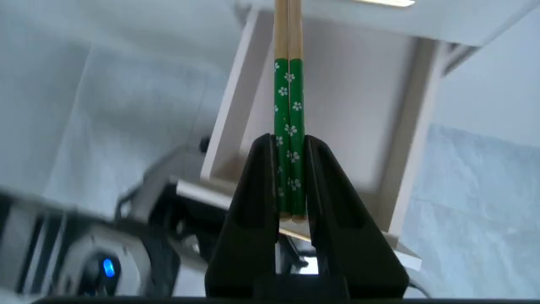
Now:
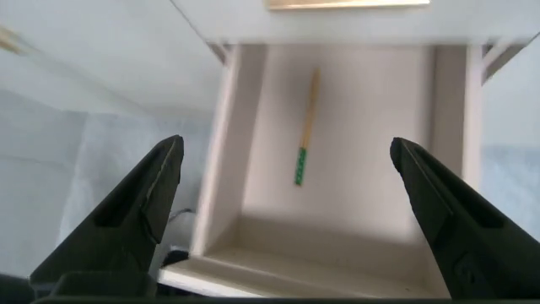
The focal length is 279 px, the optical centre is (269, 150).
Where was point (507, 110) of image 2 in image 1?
[464, 98]
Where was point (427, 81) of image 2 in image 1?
[407, 64]
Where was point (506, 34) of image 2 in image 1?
[464, 38]
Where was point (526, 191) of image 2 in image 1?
[470, 168]
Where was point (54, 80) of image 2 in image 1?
[68, 10]
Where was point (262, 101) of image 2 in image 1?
[267, 61]
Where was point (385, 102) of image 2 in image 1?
[370, 77]
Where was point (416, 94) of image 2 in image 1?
[396, 74]
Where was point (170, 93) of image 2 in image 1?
[181, 40]
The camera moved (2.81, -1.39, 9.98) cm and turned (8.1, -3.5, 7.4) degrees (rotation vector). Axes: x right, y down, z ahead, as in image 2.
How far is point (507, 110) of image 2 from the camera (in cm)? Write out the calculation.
In image 1: (464, 98)
Lens distortion: small
Corrected for the turn = (464, 98) rotated by (-8.1, 3.5, -7.4) degrees = (479, 110)
Parallax in x = 479 - 507 = -28 px
Pixels from centre = 479 - 269 = 210 px
Depth = (focal length * move right - pixels from centre * move ahead) / parallax = (279 * 2.81 - 210 * 9.98) / (-28) = (783.99 - 2095.8) / (-28) = -1311.81 / (-28) = 46.9 cm
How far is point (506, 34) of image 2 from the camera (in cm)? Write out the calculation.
In image 1: (464, 38)
Lens distortion: small
Corrected for the turn = (464, 38) rotated by (-8.1, 3.5, -7.4) degrees = (466, 53)
Parallax in x = 466 - 506 = -40 px
Pixels from centre = 466 - 269 = 197 px
Depth = (focal length * move right - pixels from centre * move ahead) / parallax = (279 * 2.81 - 197 * 9.98) / (-40) = (783.99 - 1966.06) / (-40) = -1182.07 / (-40) = 29.6 cm
